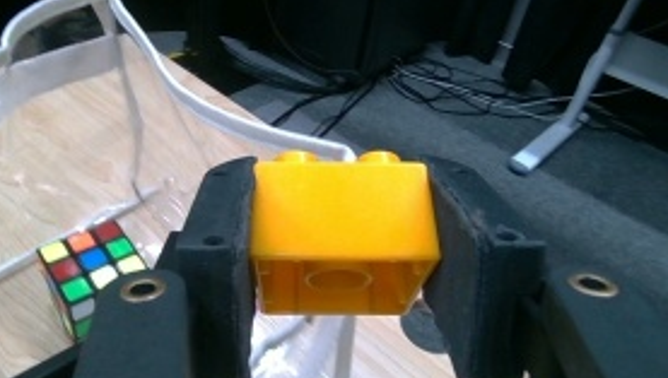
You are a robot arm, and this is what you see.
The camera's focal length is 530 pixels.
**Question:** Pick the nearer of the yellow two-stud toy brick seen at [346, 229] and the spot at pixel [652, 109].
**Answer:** The yellow two-stud toy brick seen at [346, 229].

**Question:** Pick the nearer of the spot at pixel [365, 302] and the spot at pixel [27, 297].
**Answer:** The spot at pixel [365, 302].

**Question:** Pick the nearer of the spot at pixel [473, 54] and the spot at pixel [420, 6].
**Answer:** The spot at pixel [420, 6].

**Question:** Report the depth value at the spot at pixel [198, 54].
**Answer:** Approximately 1.69 m.

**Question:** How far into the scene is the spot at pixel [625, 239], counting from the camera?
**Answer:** Approximately 1.54 m.

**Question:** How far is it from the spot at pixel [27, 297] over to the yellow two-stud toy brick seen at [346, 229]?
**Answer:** Approximately 0.37 m.

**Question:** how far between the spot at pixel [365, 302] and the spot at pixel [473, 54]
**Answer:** Approximately 2.25 m.

